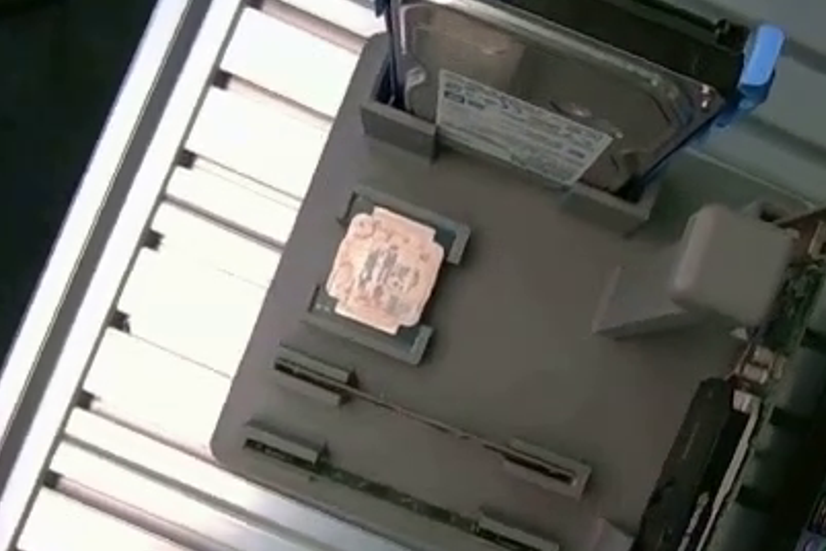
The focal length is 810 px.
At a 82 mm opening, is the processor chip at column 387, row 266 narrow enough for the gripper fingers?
Yes.
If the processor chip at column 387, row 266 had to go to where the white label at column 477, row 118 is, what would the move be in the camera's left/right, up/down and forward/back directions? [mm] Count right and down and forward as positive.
+37, -48, -49
